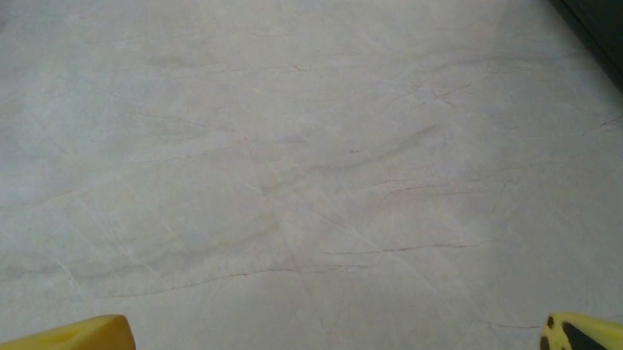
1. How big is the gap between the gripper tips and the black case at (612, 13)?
0.205 m.
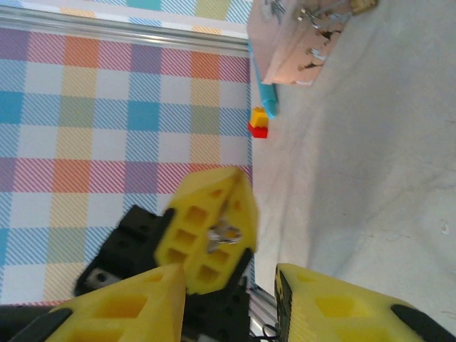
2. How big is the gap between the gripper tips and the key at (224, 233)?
0.046 m.
